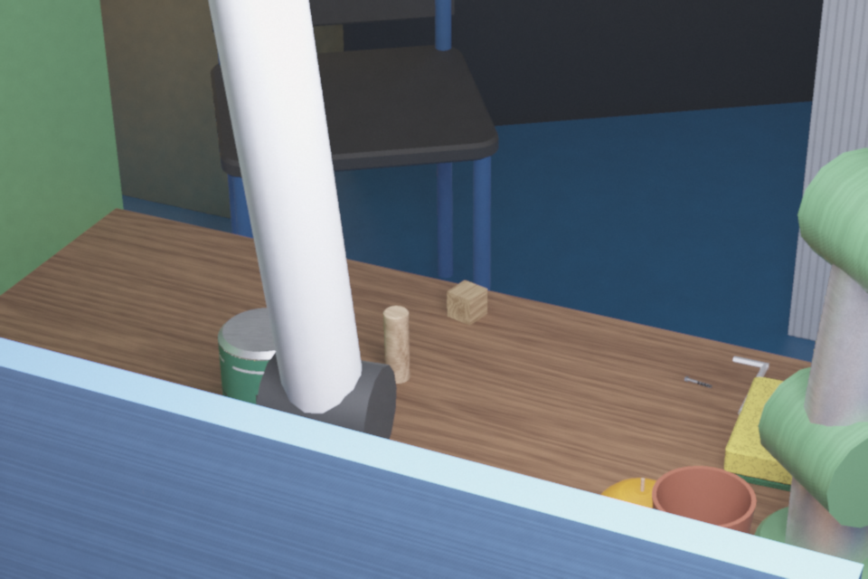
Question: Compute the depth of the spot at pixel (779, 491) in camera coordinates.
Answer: 1.36 meters

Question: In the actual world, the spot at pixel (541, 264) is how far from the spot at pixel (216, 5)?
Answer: 2.46 meters

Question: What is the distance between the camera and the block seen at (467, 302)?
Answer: 1.57 meters

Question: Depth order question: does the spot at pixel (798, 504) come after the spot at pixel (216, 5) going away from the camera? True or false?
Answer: True

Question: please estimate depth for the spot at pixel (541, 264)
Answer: 3.34 meters

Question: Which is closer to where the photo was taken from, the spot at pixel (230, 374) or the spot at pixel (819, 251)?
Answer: The spot at pixel (819, 251)

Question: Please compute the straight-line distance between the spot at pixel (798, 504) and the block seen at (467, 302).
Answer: 0.44 meters

